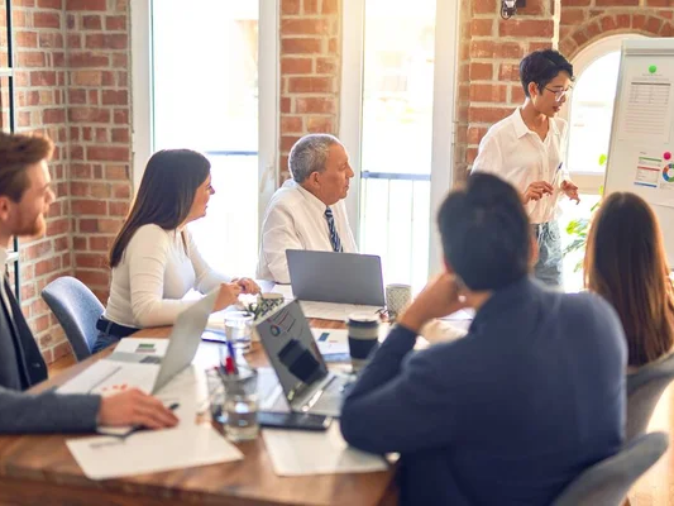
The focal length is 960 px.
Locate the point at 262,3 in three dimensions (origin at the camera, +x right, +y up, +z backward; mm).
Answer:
(-327, 1094, -4201)

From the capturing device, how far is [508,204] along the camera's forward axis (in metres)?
1.63

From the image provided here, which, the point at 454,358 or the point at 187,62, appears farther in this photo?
the point at 187,62

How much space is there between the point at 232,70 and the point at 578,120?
178cm

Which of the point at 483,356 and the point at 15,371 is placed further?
the point at 15,371

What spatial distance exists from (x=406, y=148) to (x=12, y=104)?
5.46 ft

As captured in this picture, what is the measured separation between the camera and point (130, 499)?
168 centimetres

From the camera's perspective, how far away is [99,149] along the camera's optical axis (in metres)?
4.43

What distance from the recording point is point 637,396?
2108 mm

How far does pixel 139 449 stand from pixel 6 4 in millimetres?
2668

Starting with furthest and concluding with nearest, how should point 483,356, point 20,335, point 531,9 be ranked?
point 531,9 > point 20,335 > point 483,356

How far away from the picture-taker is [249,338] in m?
2.50

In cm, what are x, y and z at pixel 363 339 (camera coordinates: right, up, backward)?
(6, -21, -229)

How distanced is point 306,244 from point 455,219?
178 centimetres

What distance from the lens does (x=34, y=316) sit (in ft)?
14.1

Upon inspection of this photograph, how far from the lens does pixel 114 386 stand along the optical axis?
208 cm

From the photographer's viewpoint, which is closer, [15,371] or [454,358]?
[454,358]

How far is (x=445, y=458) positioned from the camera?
66.0 inches

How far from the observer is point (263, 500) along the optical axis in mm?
1606

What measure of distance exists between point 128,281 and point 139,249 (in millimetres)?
124

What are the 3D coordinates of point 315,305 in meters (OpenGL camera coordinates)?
(-0.06, -0.16, -2.90)

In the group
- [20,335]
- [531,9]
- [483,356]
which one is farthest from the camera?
[531,9]

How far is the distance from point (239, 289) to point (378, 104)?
1735 mm
